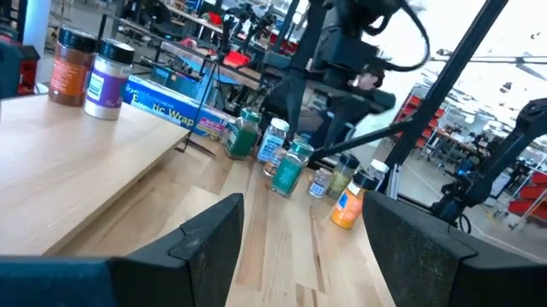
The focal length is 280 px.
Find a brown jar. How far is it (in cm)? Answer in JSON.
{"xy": [77, 43], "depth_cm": 37.2}
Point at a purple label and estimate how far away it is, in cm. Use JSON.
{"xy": [107, 85], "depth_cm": 39.2}
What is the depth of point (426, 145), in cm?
440.9
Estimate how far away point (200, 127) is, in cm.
64.6
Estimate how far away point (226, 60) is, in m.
2.239
